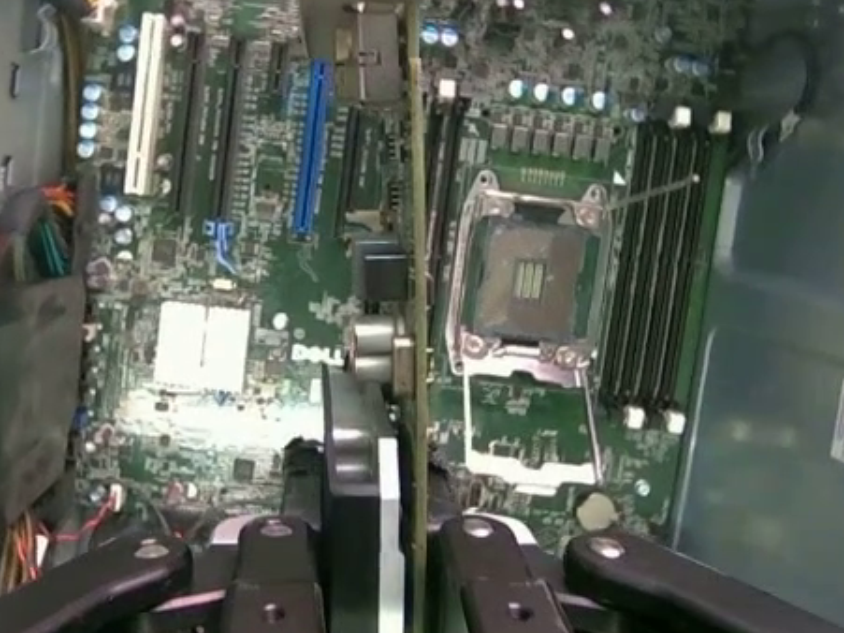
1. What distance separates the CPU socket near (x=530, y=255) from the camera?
36.5 centimeters
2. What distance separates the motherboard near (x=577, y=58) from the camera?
36.2 centimeters
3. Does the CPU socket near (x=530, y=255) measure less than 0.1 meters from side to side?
Yes
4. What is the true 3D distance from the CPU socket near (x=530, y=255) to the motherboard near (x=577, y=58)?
9.9 centimeters
